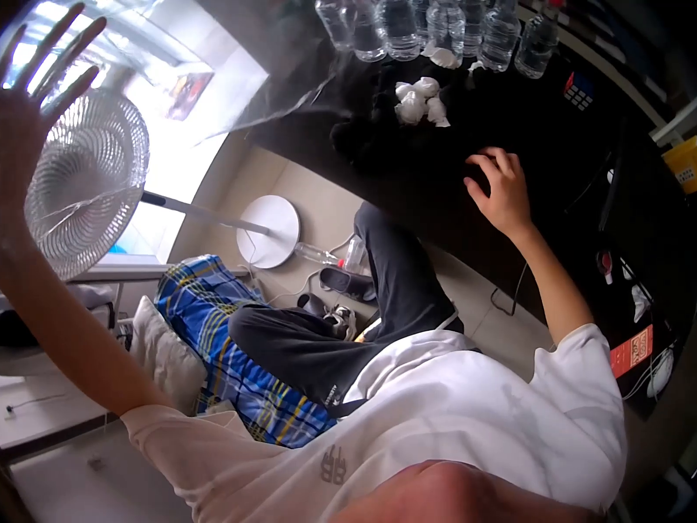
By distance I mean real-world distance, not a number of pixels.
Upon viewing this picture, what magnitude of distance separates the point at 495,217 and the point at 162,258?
1608mm

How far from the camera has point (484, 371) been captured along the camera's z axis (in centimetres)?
39.1

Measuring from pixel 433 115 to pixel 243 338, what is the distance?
2.147 ft

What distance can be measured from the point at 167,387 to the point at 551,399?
42.27 inches

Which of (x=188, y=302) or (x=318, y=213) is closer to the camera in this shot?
(x=188, y=302)

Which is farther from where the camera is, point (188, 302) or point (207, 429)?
point (188, 302)

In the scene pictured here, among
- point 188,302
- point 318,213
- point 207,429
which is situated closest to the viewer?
point 207,429

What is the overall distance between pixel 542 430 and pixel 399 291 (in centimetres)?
44.0

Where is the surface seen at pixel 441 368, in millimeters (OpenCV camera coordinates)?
(180, 201, 461)

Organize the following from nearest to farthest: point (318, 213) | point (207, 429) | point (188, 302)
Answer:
point (207, 429)
point (188, 302)
point (318, 213)

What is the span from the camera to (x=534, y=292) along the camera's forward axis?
0.349m

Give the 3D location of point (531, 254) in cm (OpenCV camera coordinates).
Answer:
(27.6, -1.5, 33.8)

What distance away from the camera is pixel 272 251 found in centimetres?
124.0

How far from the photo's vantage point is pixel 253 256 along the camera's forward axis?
49.38 inches

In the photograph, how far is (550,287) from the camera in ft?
1.058

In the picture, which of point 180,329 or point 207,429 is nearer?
point 207,429

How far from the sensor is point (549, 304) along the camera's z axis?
1.075ft

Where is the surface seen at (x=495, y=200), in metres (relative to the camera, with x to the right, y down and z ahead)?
(0.218, -0.093, 0.349)

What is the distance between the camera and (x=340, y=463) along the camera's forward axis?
253mm

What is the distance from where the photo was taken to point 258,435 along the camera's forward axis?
0.718 metres

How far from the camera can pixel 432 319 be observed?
0.547 m

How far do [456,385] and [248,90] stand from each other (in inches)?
59.94

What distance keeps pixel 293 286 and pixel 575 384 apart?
1167mm
